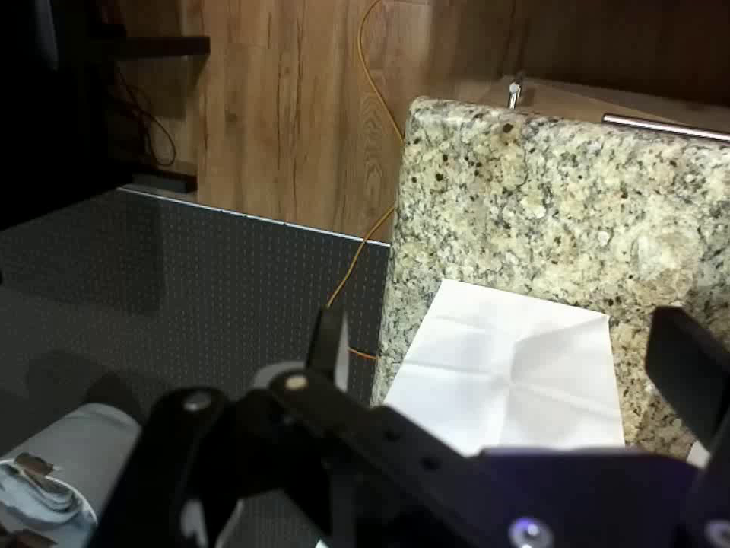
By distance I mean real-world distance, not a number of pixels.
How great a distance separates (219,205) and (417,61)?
65.8cm

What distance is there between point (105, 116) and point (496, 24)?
102.4 centimetres

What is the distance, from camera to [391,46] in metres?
1.231

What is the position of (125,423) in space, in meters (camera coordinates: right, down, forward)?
(-0.772, 0.485, 1.855)

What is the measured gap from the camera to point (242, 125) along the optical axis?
142.0cm

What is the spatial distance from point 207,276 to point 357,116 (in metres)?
0.630

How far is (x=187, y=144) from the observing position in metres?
1.489

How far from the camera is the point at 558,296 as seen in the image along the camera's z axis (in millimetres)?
468

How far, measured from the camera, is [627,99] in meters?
0.928

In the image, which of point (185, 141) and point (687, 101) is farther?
point (185, 141)

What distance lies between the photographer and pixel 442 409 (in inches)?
12.68

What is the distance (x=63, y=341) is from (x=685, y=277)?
1.882 metres

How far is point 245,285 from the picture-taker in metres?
1.564

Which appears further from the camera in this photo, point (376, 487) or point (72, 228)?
point (72, 228)

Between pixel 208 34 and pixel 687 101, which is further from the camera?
pixel 208 34

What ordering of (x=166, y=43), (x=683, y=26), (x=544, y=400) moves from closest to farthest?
1. (x=544, y=400)
2. (x=683, y=26)
3. (x=166, y=43)

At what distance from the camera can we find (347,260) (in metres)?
1.447

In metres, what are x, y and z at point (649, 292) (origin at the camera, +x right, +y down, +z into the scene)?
(0.234, 0.015, 0.447)

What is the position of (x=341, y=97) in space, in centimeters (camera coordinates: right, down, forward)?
(-5.3, -41.2, 131.2)

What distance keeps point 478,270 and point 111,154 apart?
1377mm

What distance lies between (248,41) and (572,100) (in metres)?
0.830

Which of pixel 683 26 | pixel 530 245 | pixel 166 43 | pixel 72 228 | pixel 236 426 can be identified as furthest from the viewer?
pixel 72 228

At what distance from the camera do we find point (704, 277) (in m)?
0.430
